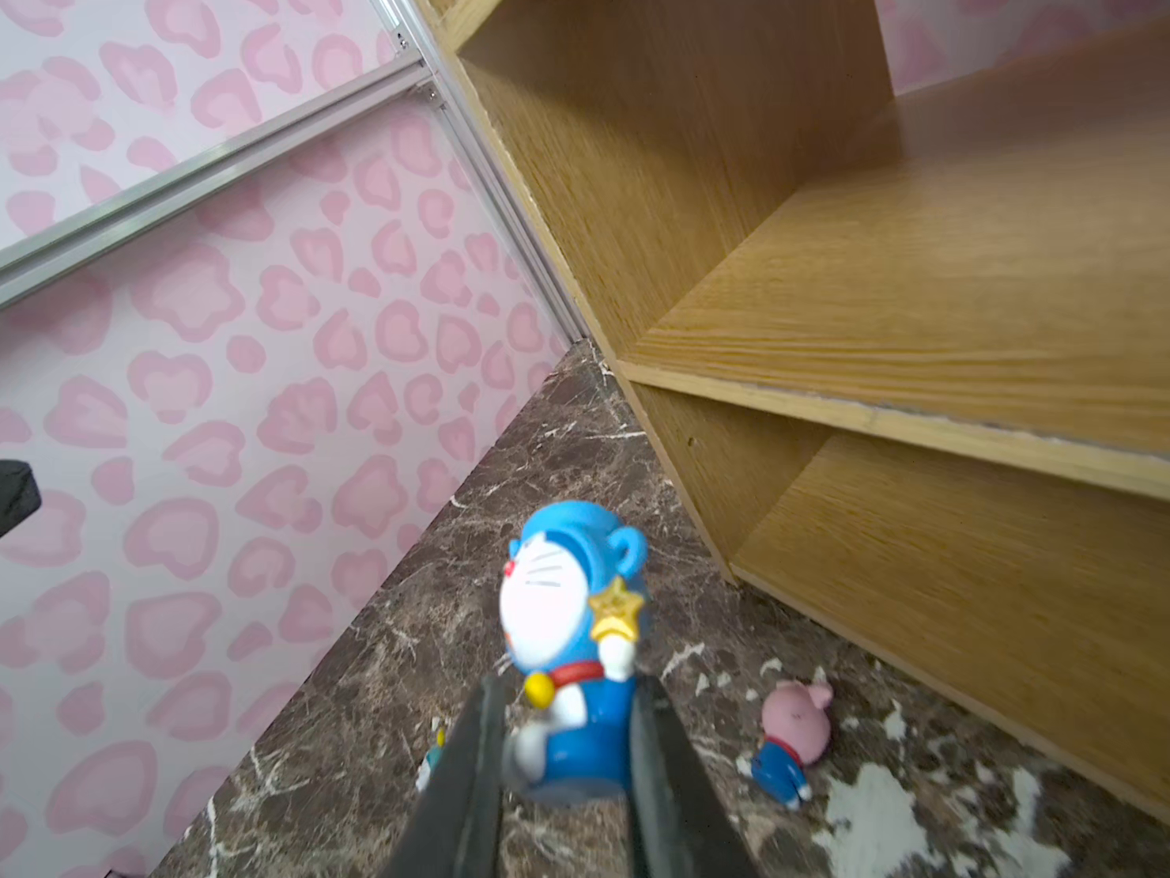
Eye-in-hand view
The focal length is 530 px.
If you crop this photo from the bottom edge upward, is the pink-headed toy seen at 797,728 the last of the two to be cut away, compared with the teal-headed blue toy seen at 570,592? Answer: No
Would an on-camera flash light the pink-headed toy seen at 797,728 more strongly than the teal-headed blue toy seen at 570,592? Answer: No
Which way must the camera pan, right or left, for the pink-headed toy seen at 797,728 to arrive at the middle of the frame? Answer: Right
If this photo were converted to a disparity image with closer points shown lighter, which would be lighter, the pink-headed toy seen at 797,728 or the teal-headed blue toy seen at 570,592? Answer: The teal-headed blue toy
If a laser pointer held at the pink-headed toy seen at 797,728 put its dot on the teal-headed blue toy seen at 570,592, in which direction across the image was it shining, left or right? Answer: Left
